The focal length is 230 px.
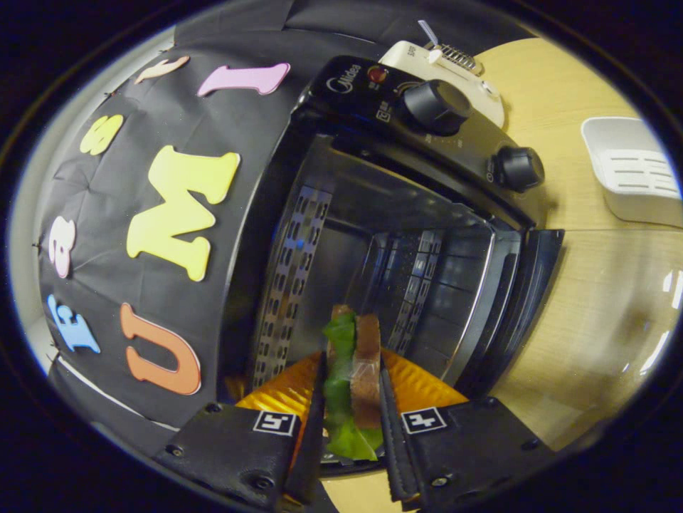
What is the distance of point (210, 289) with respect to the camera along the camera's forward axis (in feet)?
1.658

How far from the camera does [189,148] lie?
45.4 centimetres

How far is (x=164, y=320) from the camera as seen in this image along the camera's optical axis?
0.469 meters

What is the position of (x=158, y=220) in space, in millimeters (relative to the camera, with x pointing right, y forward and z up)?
(-501, 465, 116)

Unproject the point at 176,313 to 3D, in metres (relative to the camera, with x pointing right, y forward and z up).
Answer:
(-0.449, 0.481, -0.173)

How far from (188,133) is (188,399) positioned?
93.0cm

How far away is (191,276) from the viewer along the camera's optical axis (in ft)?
1.631

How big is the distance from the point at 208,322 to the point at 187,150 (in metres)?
0.534

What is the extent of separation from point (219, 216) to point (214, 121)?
325 mm

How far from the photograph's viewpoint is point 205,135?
455 millimetres

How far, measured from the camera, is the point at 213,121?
451 mm

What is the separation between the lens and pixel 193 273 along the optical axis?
1.633ft

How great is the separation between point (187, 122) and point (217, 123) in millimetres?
114

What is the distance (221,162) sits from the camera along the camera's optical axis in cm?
47.9

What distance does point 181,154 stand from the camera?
0.451 m

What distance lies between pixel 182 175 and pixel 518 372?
79.9 centimetres

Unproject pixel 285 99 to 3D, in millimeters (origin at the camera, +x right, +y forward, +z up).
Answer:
(-155, 472, 494)
